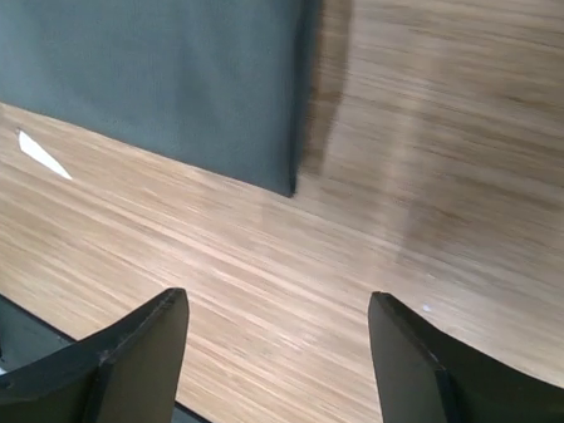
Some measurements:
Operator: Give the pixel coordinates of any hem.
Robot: x=305, y=78
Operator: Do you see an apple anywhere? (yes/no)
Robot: no
